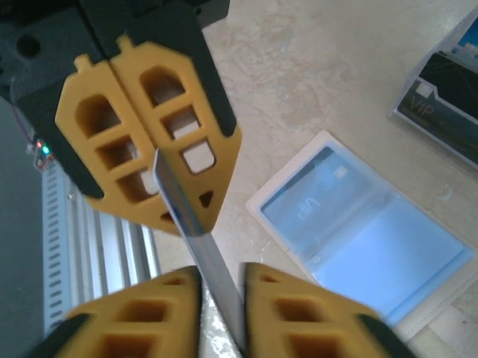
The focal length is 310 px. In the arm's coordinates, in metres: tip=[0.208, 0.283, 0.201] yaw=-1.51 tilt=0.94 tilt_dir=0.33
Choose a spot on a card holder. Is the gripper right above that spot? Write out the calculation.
Card holder: pixel (382, 254)
Going straight down, the gripper lands at: (304, 295)
Gap right in the picture: about 0.064 m
Gap up in the picture: about 0.027 m
Picture right, in the arm's axes = (cos(yaw), sin(yaw)) = (cos(-1.51), sin(-1.51)) = (0.061, -0.998)
Picture up, in the arm's axes = (-sin(yaw), cos(yaw)) = (0.998, 0.061)
Move = gap right * picture right + gap up * picture up = 0.064 * (0.061, -0.998) + 0.027 * (0.998, 0.061) = (0.031, -0.062) m
Target = tip + move = (0.208, 0.283) + (0.031, -0.062) = (0.239, 0.221) m
Distance to move = sqrt(0.031^2 + (-0.062)^2) = 0.069 m
Lined up (within 0.02 m)? 0.069 >= 0.02, so no
